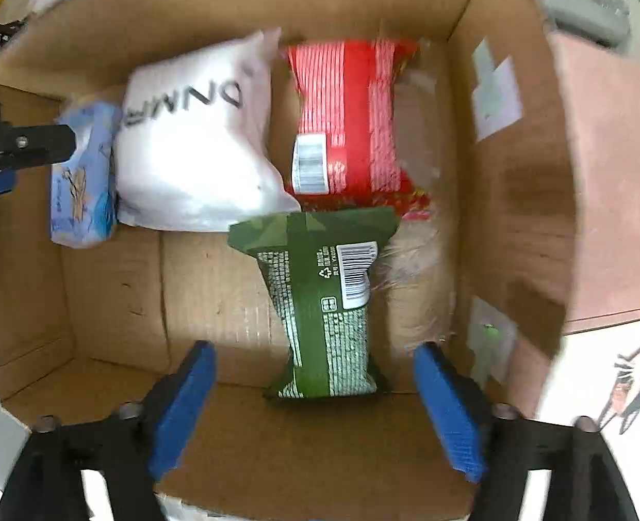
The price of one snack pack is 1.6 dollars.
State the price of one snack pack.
One snack pack costs 1.6 dollars.
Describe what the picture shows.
A gripper with blue-padded fingers is over an open cardboard box holding white, red, green and blue packages.
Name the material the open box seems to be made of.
Brown cardboard
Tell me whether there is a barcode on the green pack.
Yes, there is
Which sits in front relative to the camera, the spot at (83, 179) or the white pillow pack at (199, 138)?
The white pillow pack.
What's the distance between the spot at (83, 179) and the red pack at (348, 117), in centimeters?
18.6 centimeters.
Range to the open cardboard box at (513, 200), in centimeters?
12.0 centimeters.
